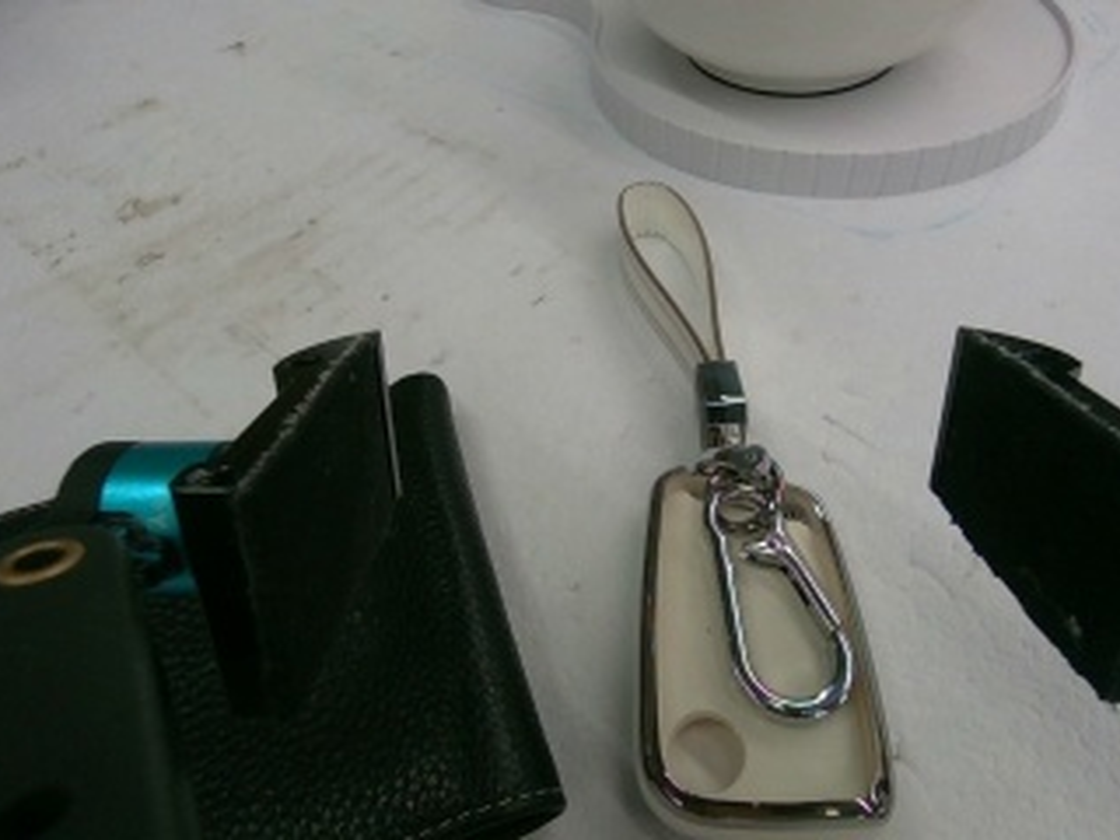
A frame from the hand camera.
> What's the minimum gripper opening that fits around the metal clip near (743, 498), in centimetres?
Roughly 1.7cm.
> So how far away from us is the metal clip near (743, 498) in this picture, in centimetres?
Roughly 14.6cm.
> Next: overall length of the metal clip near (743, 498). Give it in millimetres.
Roughly 53mm.
